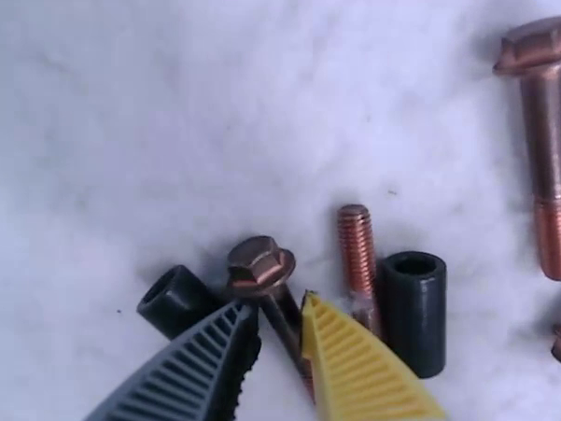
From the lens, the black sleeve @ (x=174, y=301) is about 11.2 centimeters away.
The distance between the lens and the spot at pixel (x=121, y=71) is 10.7 centimeters.
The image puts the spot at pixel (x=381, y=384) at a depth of 8.5 centimeters.
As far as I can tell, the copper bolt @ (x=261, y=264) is 11.0 centimeters from the camera.
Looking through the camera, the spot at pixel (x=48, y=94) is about 10.8 centimeters away.
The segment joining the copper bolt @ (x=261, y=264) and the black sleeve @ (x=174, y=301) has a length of 2.5 centimeters.
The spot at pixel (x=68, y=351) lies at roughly 13.1 centimeters from the camera.
